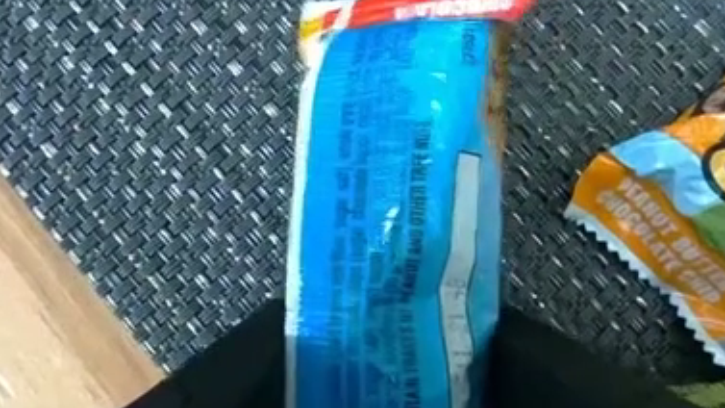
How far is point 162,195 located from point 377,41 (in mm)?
52

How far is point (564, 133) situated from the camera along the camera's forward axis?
4.74 inches

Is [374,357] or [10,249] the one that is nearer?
[374,357]

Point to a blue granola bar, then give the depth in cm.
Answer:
[393,204], 8.7 cm

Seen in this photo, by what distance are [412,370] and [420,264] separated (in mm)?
14

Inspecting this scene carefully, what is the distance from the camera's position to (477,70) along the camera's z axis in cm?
9.3

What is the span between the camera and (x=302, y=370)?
3.35 inches

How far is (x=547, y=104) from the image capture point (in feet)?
0.398

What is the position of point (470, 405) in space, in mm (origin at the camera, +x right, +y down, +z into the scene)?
(15, 28, 87)

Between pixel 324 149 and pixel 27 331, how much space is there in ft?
0.230

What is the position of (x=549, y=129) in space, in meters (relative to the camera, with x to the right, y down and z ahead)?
(0.036, -0.014, 0.121)

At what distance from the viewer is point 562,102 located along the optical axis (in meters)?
0.122

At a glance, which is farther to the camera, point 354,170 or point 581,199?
point 581,199

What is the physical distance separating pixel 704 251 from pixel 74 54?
120mm

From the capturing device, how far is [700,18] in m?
0.125

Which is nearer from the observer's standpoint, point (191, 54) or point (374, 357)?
point (374, 357)

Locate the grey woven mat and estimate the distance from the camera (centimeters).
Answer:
(108, 87), 12.1 centimeters

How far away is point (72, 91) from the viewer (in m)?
0.120

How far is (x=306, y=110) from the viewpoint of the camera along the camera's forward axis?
9.5cm
